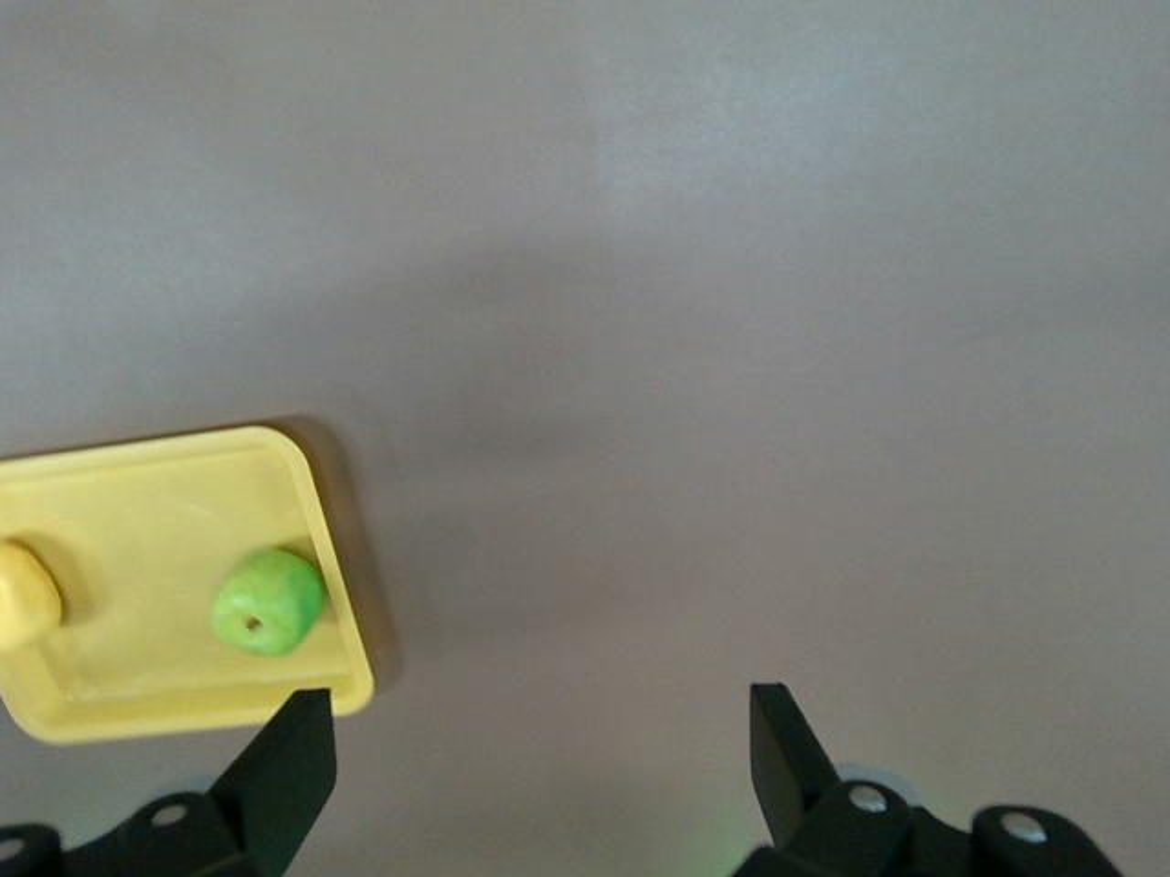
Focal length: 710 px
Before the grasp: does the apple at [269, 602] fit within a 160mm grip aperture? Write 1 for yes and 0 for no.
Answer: 1
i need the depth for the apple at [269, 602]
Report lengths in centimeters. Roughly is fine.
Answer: I'd estimate 53cm.
